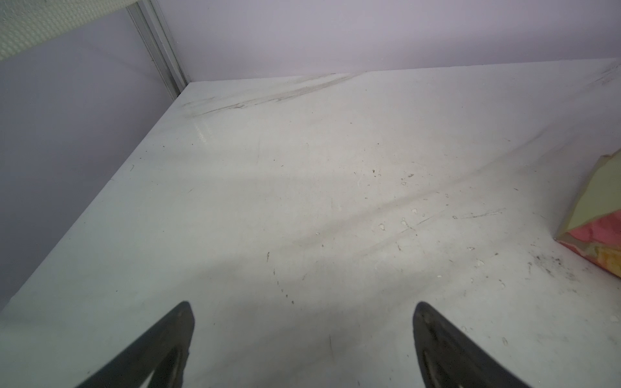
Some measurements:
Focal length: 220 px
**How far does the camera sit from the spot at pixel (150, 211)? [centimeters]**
It's about 21.8 centimeters away.

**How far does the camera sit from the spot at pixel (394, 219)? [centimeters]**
Somewhere near 18.7 centimeters.

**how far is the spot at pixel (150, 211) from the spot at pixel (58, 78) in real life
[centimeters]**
Roughly 18.6 centimeters in a straight line.

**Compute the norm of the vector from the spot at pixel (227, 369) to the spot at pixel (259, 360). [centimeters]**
2.0 centimeters

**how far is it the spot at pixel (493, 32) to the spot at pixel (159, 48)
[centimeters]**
Somewhere around 54.3 centimeters.

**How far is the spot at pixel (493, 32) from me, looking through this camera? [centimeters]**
Maybe 33.9 centimeters.

